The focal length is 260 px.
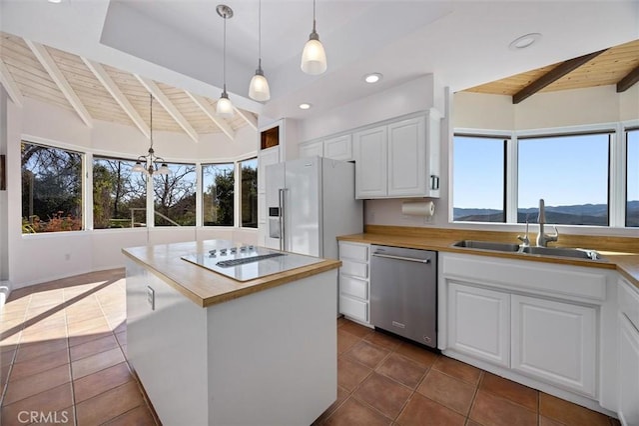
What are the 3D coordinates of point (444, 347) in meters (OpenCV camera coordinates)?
(1.07, 1.14, 2.24)

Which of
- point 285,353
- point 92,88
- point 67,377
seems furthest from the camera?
point 92,88

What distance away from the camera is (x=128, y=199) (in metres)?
5.52

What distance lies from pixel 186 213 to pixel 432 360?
226 inches

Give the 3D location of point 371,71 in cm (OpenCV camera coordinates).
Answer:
(51, -138, 257)

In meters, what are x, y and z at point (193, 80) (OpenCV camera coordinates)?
(-1.34, -1.40, 2.79)

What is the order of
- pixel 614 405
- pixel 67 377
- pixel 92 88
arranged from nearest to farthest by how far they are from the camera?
pixel 614 405 < pixel 67 377 < pixel 92 88

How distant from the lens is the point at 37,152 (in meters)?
4.25

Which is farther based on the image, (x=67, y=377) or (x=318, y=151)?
(x=318, y=151)

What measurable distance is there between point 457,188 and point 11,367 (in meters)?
5.05

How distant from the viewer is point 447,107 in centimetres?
284

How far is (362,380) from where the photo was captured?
1.95 m

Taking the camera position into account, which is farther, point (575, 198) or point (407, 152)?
point (575, 198)

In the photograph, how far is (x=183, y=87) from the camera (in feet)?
9.65

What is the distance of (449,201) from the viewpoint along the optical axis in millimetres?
2824

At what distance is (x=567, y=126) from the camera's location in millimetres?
3621

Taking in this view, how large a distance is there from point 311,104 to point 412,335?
282 centimetres

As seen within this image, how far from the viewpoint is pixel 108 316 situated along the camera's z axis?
3.06 meters

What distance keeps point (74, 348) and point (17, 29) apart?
8.57 feet

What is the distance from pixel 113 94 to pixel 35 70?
88cm

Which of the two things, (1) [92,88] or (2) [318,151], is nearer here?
(2) [318,151]

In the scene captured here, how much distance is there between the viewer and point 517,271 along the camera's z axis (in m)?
1.86

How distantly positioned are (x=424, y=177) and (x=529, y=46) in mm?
1289
